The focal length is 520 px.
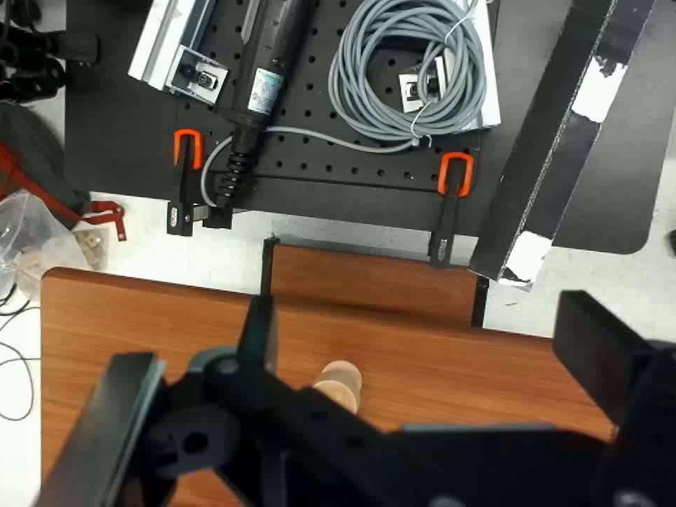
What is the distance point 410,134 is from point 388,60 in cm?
7.5

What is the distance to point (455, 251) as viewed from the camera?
120.6 centimetres

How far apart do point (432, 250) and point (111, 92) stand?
1.240 feet

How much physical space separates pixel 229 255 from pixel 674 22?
1082mm

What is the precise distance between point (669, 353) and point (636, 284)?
3.875 ft

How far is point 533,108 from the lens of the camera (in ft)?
1.530

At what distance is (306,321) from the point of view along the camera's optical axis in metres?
0.508

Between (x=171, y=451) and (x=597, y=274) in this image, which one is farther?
(x=597, y=274)

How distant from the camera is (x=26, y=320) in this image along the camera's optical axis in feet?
4.700

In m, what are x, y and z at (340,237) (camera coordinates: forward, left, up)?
(1.261, -0.006, 0.039)

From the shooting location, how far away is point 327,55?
1.600 feet

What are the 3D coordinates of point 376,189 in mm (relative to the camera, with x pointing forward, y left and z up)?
(509, -38, 63)

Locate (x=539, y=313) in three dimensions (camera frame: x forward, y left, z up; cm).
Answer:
(119.4, -46.1, -13.7)

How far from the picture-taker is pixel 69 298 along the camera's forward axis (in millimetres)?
554

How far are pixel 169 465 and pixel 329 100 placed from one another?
1.432 ft

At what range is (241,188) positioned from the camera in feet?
1.727

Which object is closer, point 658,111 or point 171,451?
point 171,451

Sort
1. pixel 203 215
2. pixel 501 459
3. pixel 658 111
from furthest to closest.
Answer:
pixel 203 215 > pixel 658 111 > pixel 501 459

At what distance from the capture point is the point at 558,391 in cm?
46.9

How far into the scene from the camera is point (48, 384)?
577 millimetres

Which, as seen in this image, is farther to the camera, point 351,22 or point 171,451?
point 351,22

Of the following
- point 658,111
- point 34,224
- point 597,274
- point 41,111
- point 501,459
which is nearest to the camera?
point 501,459

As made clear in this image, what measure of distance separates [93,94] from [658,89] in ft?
1.801
